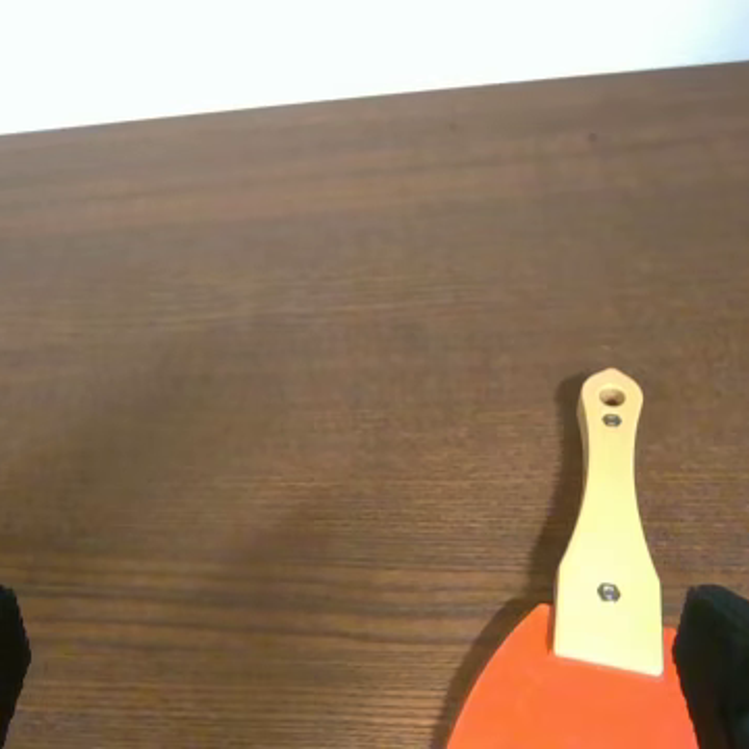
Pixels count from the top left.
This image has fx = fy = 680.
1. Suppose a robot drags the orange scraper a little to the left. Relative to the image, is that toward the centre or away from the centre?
toward the centre
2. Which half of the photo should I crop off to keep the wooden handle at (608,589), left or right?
left
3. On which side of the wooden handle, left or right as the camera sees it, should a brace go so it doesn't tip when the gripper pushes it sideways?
right
